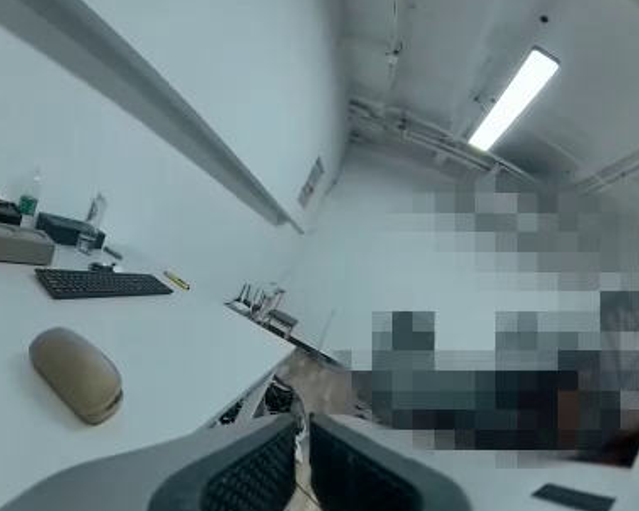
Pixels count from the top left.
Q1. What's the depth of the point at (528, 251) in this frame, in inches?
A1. The point at (528, 251) appears at a camera distance of 123.3 inches.

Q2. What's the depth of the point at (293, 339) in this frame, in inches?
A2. The point at (293, 339) appears at a camera distance of 131.9 inches.

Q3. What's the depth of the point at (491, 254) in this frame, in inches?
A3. The point at (491, 254) appears at a camera distance of 126.1 inches.

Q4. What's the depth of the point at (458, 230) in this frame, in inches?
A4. The point at (458, 230) appears at a camera distance of 130.1 inches.

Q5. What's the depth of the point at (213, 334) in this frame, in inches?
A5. The point at (213, 334) appears at a camera distance of 26.6 inches.

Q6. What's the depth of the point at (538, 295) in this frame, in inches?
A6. The point at (538, 295) appears at a camera distance of 119.1 inches.

